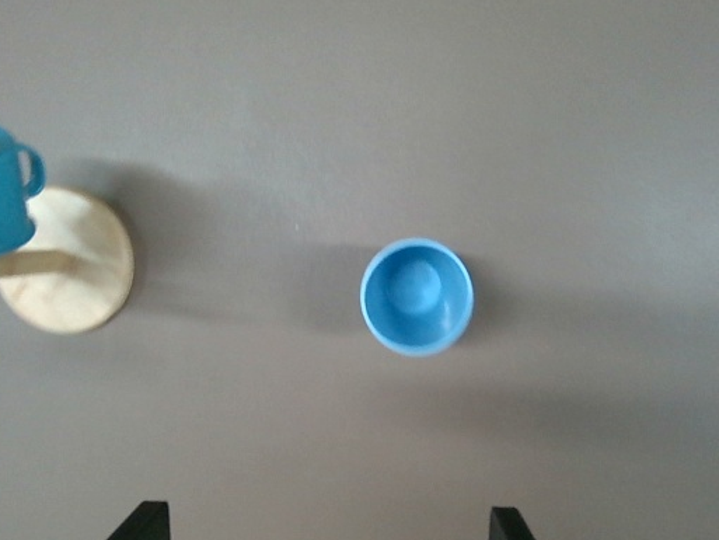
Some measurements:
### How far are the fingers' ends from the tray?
This photo doesn't show any tray.

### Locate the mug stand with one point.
(x=83, y=286)

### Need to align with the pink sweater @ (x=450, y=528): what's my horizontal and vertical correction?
I don't see the pink sweater anywhere in the frame.

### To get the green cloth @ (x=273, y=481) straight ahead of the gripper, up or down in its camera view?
I can't see the green cloth here.

